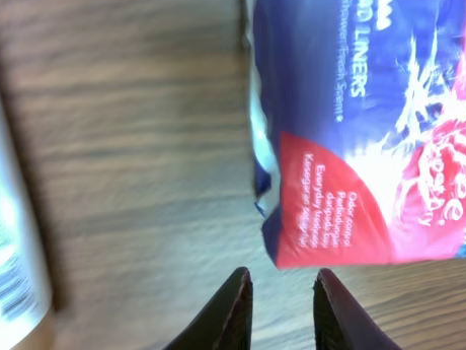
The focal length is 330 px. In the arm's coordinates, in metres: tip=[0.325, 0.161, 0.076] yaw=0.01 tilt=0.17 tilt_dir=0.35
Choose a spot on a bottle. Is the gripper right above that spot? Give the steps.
Bottle: at (6, 316)
Spot straight below the gripper: (275, 259)
Gap right in the image ≈ -0.112 m
Gap up in the image ≈ -0.047 m
Image right, in the arm's axes = (cos(yaw), sin(yaw)) = (cos(0.01), sin(0.01)) = (1.000, 0.010)
Image up, in the arm's axes = (-sin(yaw), cos(yaw)) = (-0.010, 1.000)
Move = gap right × image right + gap up × image up = -0.112 × (1.000, 0.010) + (-0.047) × (-0.010, 1.000) = (-0.112, -0.048) m
New position = tip + move = (0.325, 0.161) + (-0.112, -0.048) = (0.213, 0.113) m
Distance to move = √((-0.112)² + (-0.048)²) = 0.122 m
Lined up (within 0.02 m)? 0.122 ≥ 0.02, so no
